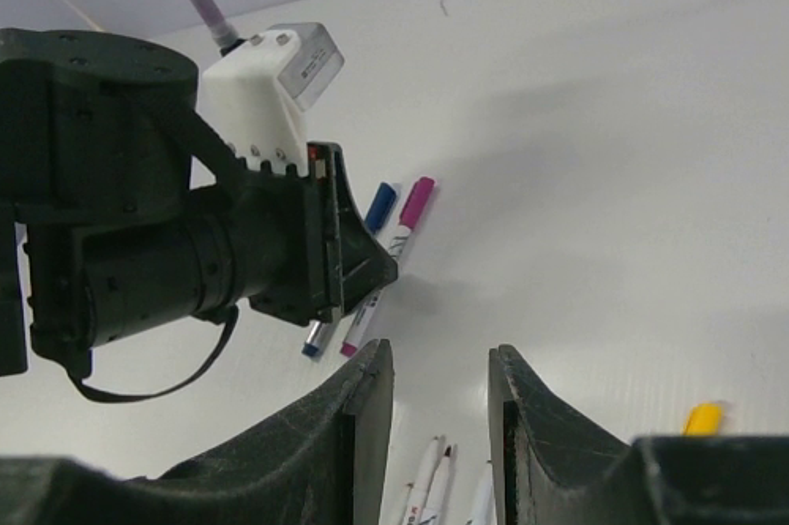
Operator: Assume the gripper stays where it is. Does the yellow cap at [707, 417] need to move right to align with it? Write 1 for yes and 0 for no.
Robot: 0
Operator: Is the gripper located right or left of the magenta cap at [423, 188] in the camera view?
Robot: Right.
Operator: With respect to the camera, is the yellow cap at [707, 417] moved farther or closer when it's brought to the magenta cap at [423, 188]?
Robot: Farther.
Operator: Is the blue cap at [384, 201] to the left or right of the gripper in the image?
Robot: Left.
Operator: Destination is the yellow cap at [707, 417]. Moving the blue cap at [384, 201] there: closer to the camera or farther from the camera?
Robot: Closer.
